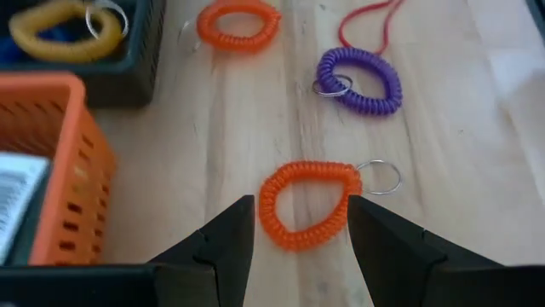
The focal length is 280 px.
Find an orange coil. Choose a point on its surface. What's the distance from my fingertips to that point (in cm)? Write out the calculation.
Where the fingertips would meet: at (300, 204), depth ≈ 11.0 cm
Orange coil: at (298, 241), depth ≈ 13.6 cm
Ahead = object depth − fingertip depth = 13.6 − 11.0 = 2.6 cm
Right of the fingertips ≈ 0.2 cm
Down from the fingertips ≈ 2.3 cm
Total distance = √(ahead² + right² + down²) = √(2.6² + 0.2² + 2.3²) = 3.5 cm
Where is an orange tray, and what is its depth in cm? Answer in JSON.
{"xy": [49, 129], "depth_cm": 12.2}
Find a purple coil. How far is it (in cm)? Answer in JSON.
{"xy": [368, 106], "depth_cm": 16.3}
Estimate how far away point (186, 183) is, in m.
0.15
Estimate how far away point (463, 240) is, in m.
0.14
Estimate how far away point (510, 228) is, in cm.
14.7
